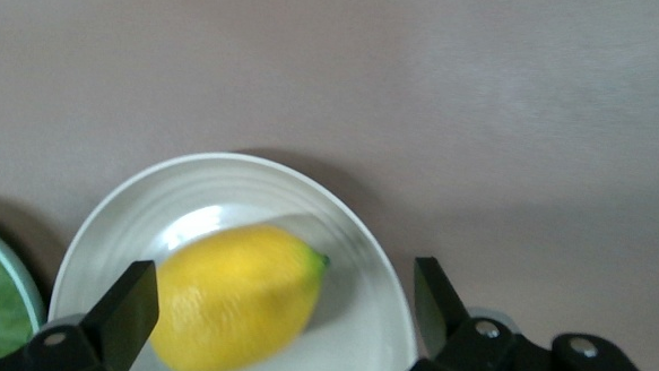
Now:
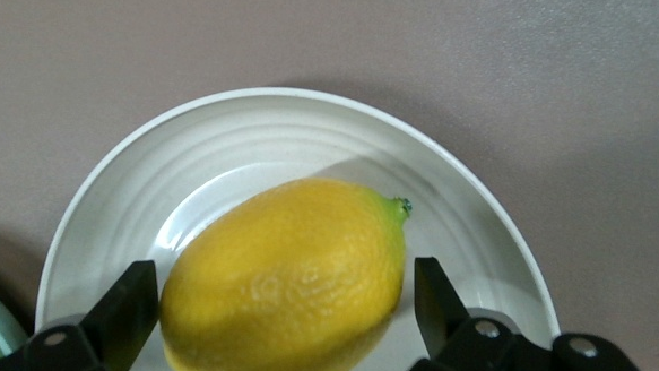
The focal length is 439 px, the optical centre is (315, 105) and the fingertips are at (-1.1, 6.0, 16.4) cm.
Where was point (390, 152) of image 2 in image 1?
[330, 215]
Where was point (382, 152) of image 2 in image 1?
[325, 214]
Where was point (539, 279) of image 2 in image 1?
[409, 326]
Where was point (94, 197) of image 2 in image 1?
[109, 208]
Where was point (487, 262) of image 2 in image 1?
[380, 308]
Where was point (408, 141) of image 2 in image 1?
[339, 211]
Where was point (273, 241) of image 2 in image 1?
[228, 268]
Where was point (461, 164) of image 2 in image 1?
[373, 237]
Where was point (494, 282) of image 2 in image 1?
[383, 321]
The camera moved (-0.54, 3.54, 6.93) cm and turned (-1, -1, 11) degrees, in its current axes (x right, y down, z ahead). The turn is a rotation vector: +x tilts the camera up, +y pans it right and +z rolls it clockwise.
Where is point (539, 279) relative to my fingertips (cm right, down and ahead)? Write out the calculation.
Match in image 1: (409, 326)
Lens distortion: small
Corrected for the turn = (409, 326) rotated by (1, 1, -11) degrees = (456, 295)
Disparity in x = 456 - 539 = -83 px
Pixels from centre = 456 - 315 = 141 px
Depth = (focal length * move right - pixels from centre * move ahead) / disparity = (439 * (-0.54) - 141 * 6.93) / (-83) = (-237.06 - 977.13) / (-83) = -1214.19 / (-83) = 14.6 cm
Right of the camera = (x - centre x) * depth / focal length = (539 - 315) * 14.6 / 439 = 7.4 cm
Down from the camera = (y - centre y) * depth / focal length = (279 - 105) * 14.6 / 439 = 5.8 cm
From the fingertips = (right, down, depth) - fingertips = (7.4, 5.8, 14.6) - (-1.1, 6.0, 16.4) = (8.5, -0.2, -1.8) cm
Between the fingers? no
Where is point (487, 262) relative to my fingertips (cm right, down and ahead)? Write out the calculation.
Match in image 1: (380, 308)
Lens distortion: small
Corrected for the turn = (380, 308) rotated by (1, 1, -11) degrees = (424, 283)
Disparity in x = 424 - 487 = -63 px
Pixels from centre = 424 - 315 = 109 px
Depth = (focal length * move right - pixels from centre * move ahead) / disparity = (439 * (-0.54) - 109 * 6.93) / (-63) = (-237.06 - 755.37) / (-63) = -992.43 / (-63) = 15.8 cm
Right of the camera = (x - centre x) * depth / focal length = (487 - 315) * 15.8 / 439 = 6.2 cm
Down from the camera = (y - centre y) * depth / focal length = (262 - 105) * 15.8 / 439 = 5.7 cm
From the fingertips = (right, down, depth) - fingertips = (6.2, 5.7, 15.8) - (-1.1, 6.0, 16.4) = (7.3, -0.3, -0.6) cm
Between the fingers? no
